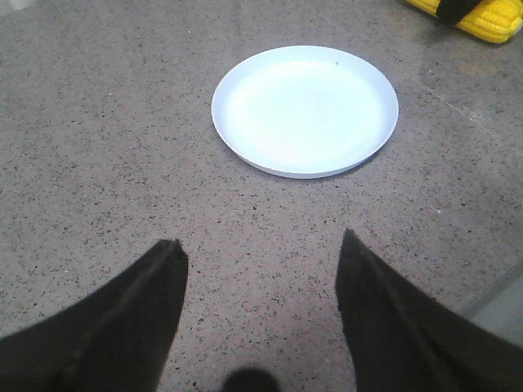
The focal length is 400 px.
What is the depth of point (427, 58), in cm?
46.5
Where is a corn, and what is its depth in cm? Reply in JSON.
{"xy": [494, 20], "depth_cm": 44.3}
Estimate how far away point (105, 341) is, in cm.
7.4
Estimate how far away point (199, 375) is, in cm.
27.2
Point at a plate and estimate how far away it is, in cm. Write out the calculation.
Location: (304, 112)
Opposite edges: (212, 112), (398, 112)
Span in the image = 398 − 212 = 186 px
Physical span ≈ 18.3 cm
Distance from the camera = focal length × physical span / span in the image = 400 × 18.3 / 186 = 39.4 cm
